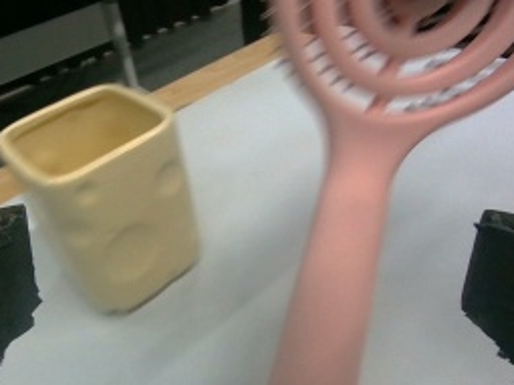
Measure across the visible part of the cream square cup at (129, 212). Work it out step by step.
True size ≈ 12.9 cm
Edge pixels: (65, 98), (169, 281)
Apparent size = √((169 − 65)² + (281 − 98)²) = 210 px
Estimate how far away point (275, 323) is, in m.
0.26
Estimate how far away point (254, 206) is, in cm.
33.7
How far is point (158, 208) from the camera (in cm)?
24.5
